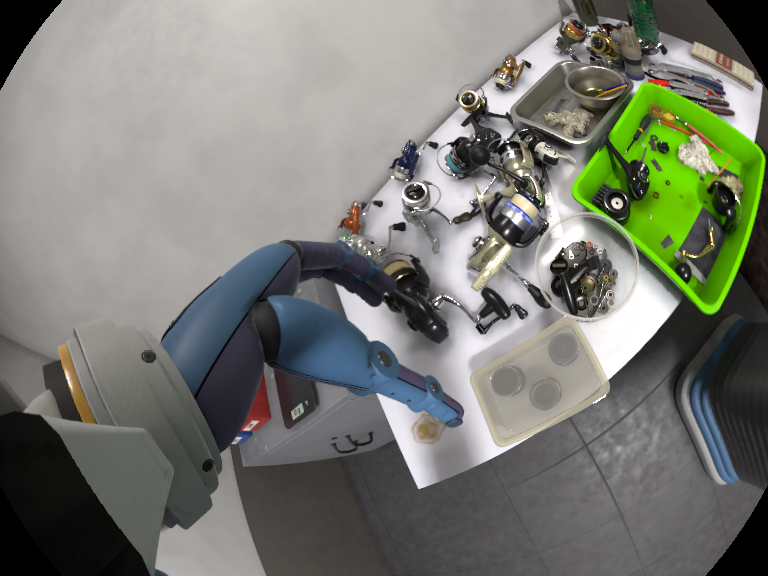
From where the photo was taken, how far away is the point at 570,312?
0.297m

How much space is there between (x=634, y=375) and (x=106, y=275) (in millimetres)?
1871

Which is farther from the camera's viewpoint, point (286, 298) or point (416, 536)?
point (416, 536)

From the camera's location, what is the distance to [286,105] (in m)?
0.456

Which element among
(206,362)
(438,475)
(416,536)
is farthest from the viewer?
(416,536)

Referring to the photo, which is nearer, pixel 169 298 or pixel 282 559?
pixel 169 298

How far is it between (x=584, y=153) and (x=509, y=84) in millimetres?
312

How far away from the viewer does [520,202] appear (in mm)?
335

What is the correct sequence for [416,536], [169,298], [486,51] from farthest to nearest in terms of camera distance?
[416,536] → [169,298] → [486,51]

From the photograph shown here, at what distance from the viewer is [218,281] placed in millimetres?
84

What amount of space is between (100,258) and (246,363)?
903mm

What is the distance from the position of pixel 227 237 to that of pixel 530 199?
71.8cm

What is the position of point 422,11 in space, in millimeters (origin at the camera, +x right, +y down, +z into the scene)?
(92, -659, 362)

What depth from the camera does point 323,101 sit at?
0.481 m

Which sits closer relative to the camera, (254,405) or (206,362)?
(206,362)

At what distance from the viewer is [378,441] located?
1093mm

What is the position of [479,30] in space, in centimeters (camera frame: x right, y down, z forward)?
(25.7, -69.4, 41.9)

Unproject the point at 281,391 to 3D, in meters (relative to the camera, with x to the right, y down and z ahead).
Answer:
(-0.282, 0.284, 0.639)

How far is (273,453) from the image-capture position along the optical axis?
69.8cm

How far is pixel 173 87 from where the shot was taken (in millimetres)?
302

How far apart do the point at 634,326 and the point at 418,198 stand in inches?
15.89

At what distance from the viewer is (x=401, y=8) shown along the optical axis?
348mm

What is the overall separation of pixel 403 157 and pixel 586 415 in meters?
1.111
